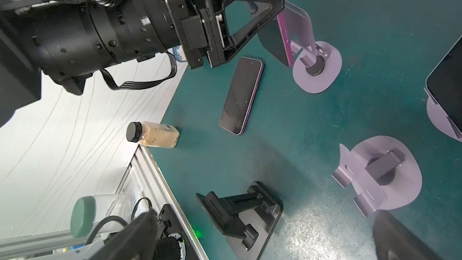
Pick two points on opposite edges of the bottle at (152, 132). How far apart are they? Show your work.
Actual size ≈ 5.2 cm
Edge pixels: (150, 146), (154, 123)
Size in pixels = √((154 - 150)² + (146 - 123)²) = 23 px
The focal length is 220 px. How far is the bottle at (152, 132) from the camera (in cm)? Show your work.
Distance from the camera = focal length · actual size / size in pixels = 220 · 5.2 / 23 = 49.7 cm
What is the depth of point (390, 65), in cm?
31.7
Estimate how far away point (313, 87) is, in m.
0.376
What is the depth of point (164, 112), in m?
0.664
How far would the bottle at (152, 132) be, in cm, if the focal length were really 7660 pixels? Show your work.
Distance from the camera = focal length · actual size / size in pixels = 7660 · 5.2 / 23 = 1731.8 cm
